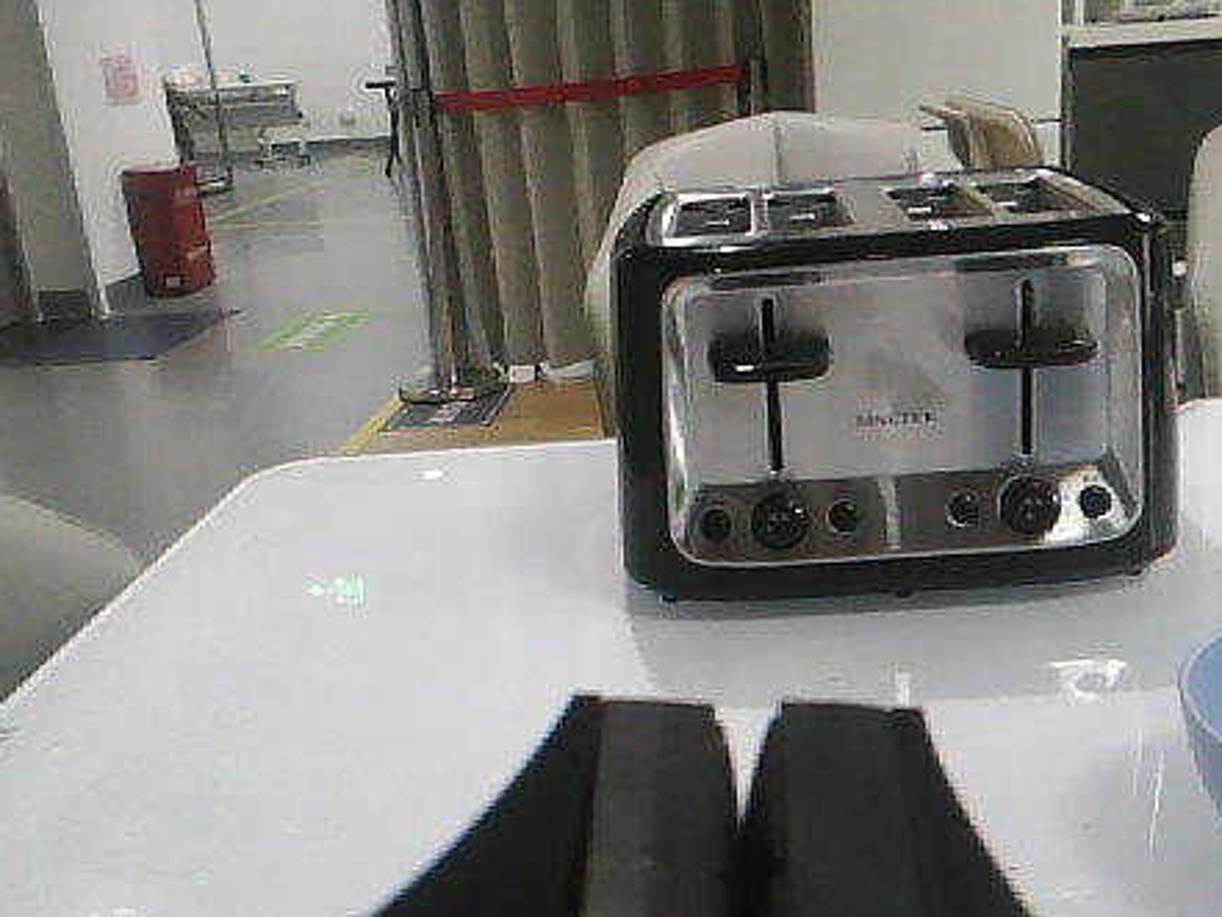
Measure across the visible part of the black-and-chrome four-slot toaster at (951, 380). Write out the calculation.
Physical size ≈ 25.2 cm
Endpoints: (615, 395), (1171, 371)
Apparent size = sqrt((1171 - 615)^2 + (395 - 371)^2) = 557 px
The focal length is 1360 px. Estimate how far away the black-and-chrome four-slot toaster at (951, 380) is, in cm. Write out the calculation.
Distance from the camera = focal length * physical size / apparent size = 1360 * 25.2 / 557 = 61.5 cm
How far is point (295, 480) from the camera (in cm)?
88.8
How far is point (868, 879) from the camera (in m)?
0.090
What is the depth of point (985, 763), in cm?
50.5
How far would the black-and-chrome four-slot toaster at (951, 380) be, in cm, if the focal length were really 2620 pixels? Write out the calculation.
Distance from the camera = focal length * physical size / apparent size = 2620 * 25.2 / 557 = 118.5 cm
